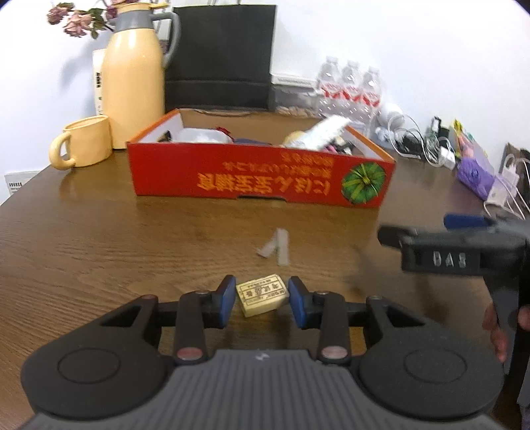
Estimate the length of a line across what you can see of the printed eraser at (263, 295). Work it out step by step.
Real span ~ 2.3 cm
Opposite edges: (258, 278), (268, 312)
Span in the image = sqrt((268 - 258)**2 + (312 - 278)**2) = 35 px
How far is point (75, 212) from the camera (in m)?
0.24
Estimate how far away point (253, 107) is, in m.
0.54
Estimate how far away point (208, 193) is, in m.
0.28
